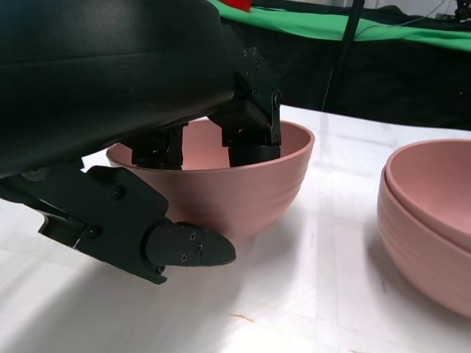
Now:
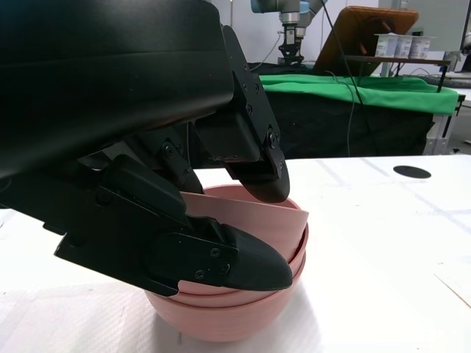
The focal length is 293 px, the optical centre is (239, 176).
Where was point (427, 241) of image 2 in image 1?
out of view
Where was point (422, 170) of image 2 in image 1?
out of view
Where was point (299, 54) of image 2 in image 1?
out of view
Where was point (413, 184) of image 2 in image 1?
out of view
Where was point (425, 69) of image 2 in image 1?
out of view
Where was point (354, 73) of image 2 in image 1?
out of view
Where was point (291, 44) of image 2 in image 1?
out of view
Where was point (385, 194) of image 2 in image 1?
out of view
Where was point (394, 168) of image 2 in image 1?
out of view
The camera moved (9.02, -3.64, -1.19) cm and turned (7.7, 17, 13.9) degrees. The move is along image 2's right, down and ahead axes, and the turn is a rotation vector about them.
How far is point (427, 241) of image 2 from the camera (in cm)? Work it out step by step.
Match in image 1: out of view, so can't triangulate
Estimated depth ≈ 31.1 cm
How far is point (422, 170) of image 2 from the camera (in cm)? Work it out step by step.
Match in image 1: out of view, so can't triangulate
Estimated depth ≈ 49.9 cm
